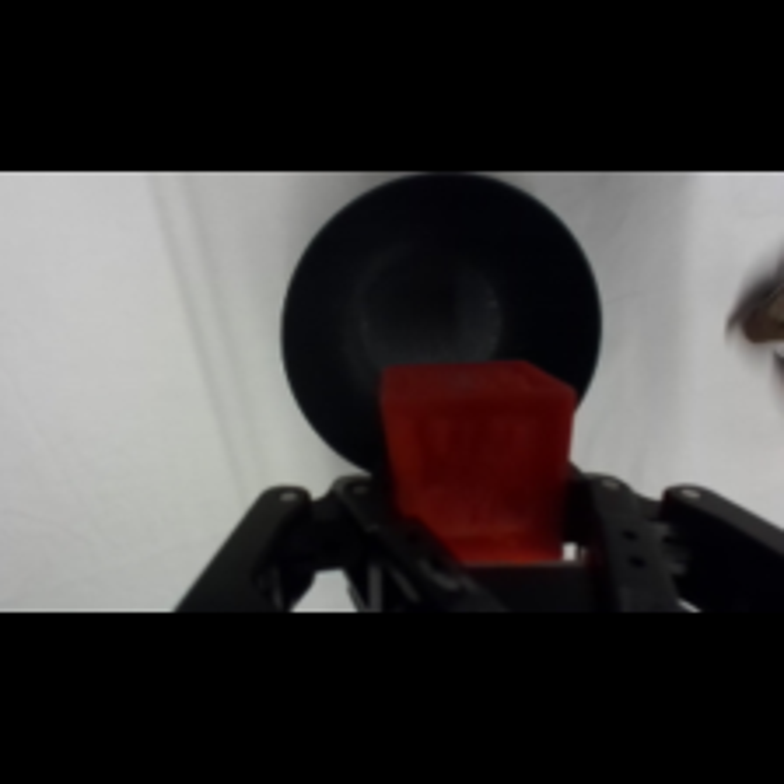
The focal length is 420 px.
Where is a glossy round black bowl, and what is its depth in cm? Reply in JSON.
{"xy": [442, 316], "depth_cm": 28.2}
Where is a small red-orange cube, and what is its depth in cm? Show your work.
Position in the image: (477, 460)
Opposite edges: (390, 463), (568, 463)
Size in the image = 568 - 390 = 178 px
Real size: about 5.3 cm
Distance from the camera = focal length * real size / size in the image = 420 * 5.3 / 178 = 12.5 cm
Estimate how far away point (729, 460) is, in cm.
31.7
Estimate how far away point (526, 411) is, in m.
0.12
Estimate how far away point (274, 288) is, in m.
0.29
